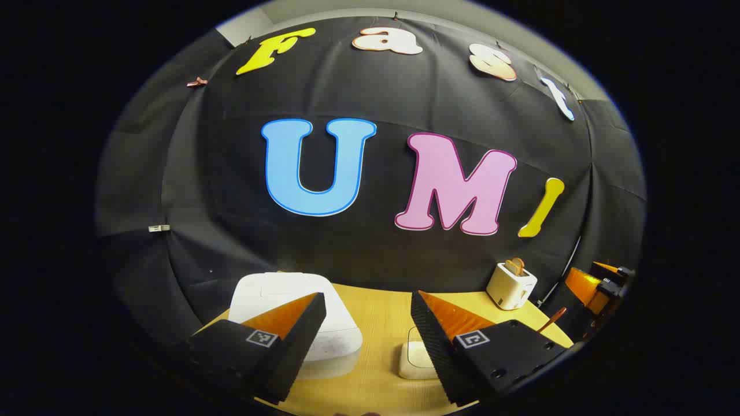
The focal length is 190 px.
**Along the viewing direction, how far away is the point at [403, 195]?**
Approx. 490 millimetres.

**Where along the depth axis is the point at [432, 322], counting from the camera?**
Approx. 93 millimetres.

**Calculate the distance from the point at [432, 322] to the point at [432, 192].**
Approx. 429 millimetres.

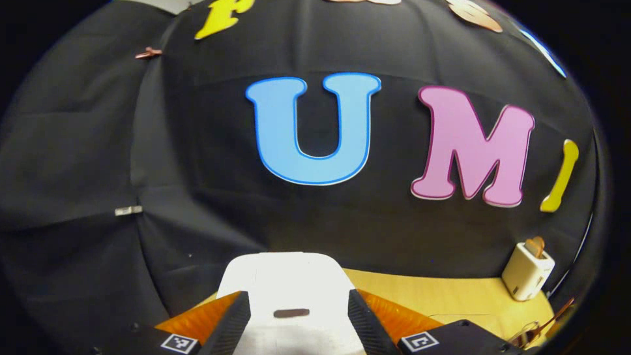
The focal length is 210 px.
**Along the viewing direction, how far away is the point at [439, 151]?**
Approx. 424 millimetres.

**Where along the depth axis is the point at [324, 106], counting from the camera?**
Approx. 468 millimetres.

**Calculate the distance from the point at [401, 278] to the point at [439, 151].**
Approx. 467 millimetres.

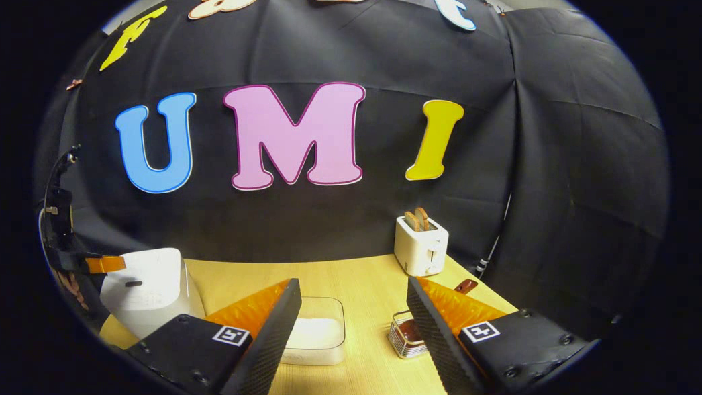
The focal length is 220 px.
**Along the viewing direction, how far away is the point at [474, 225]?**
Approx. 762 millimetres.

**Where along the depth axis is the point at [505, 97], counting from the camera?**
Approx. 609 millimetres.

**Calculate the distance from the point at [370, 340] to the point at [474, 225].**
Approx. 634 millimetres.

